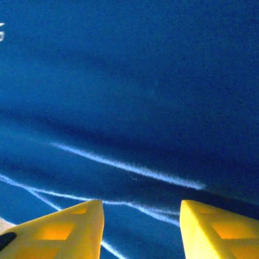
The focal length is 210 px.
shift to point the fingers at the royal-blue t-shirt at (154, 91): Right 0.5 cm, up 4.6 cm
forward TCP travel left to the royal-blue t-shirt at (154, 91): 2.4 cm
